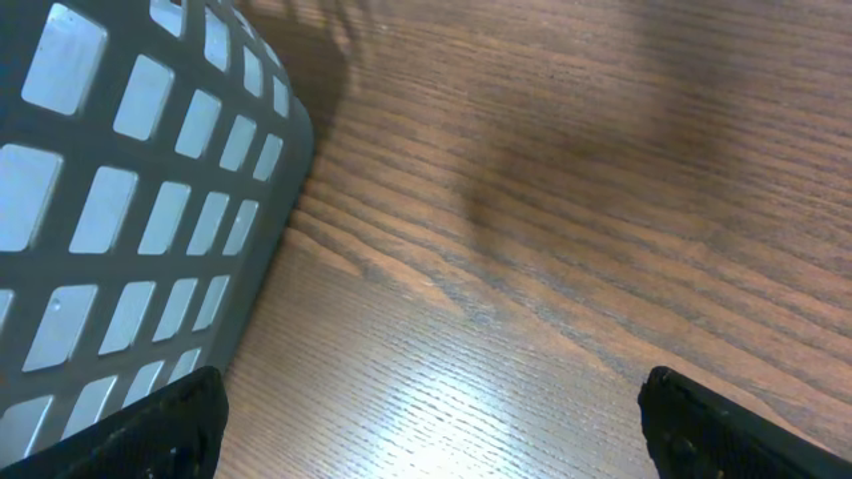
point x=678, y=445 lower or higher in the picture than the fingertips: Lower.
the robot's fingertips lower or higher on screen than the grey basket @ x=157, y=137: Lower.
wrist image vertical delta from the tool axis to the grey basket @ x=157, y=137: Up by 44 mm.
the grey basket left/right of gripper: Left.
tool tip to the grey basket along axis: 53 mm.
